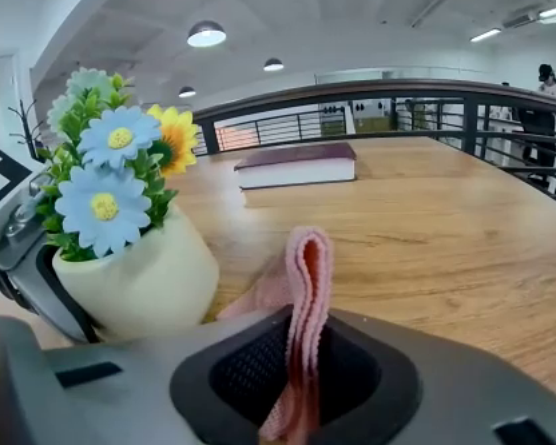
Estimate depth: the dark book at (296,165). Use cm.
34.5 cm
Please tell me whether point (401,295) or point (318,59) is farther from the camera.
Point (318,59)
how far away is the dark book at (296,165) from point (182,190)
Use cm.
28.5 cm
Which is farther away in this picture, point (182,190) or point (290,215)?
Point (182,190)
